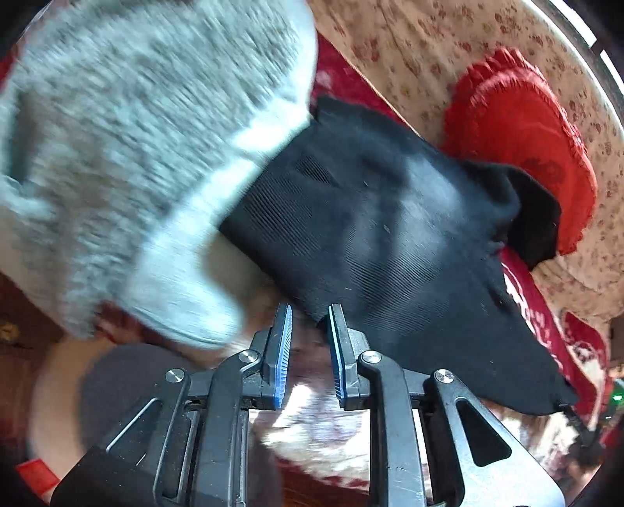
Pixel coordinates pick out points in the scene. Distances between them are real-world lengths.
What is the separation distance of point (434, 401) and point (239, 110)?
0.730ft

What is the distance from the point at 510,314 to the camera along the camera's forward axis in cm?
19.2

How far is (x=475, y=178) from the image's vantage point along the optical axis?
0.26 meters

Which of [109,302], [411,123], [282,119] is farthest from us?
[411,123]

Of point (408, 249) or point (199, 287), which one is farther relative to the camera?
point (408, 249)

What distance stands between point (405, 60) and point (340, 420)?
0.56 m

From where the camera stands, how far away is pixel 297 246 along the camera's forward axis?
0.490 ft

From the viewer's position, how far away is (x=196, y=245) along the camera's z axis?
144mm

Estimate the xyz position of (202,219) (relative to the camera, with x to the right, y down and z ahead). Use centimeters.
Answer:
(-7.2, -2.4, 14.9)

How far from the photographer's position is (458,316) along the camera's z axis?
0.17m

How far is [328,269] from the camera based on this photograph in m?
0.15

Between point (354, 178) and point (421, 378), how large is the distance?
0.17 m

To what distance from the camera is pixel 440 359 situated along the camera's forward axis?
15.7 cm

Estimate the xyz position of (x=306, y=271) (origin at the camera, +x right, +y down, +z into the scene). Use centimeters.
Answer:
(-0.2, 1.0, 14.6)

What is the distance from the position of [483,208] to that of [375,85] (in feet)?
1.05

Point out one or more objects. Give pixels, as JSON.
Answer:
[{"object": "red frilled cushion", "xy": [518, 128]}]

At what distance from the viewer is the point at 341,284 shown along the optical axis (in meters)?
0.15

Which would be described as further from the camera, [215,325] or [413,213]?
[413,213]
